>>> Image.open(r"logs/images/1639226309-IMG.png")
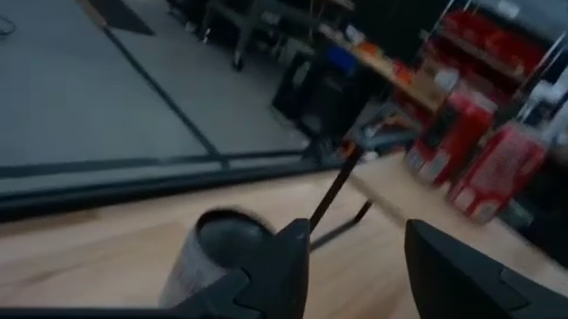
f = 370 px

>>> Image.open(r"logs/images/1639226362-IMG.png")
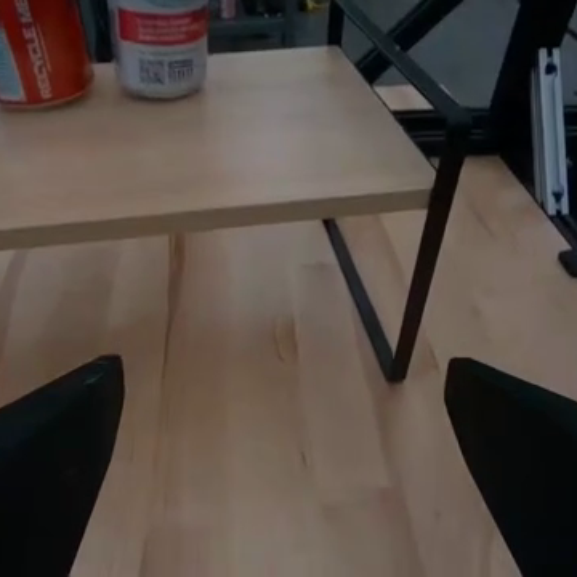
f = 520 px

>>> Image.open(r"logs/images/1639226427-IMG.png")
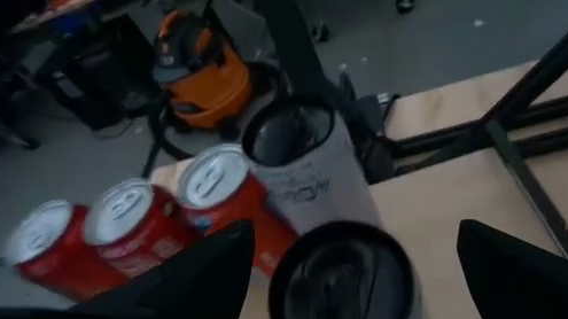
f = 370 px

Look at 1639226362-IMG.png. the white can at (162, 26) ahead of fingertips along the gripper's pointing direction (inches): 8.8
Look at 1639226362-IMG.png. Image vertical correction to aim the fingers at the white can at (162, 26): up
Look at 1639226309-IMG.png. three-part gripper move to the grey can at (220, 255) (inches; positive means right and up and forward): -2.7, -2.2, 3.1
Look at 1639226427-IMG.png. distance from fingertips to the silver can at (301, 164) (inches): 3.2
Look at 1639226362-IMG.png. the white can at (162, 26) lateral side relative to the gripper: left
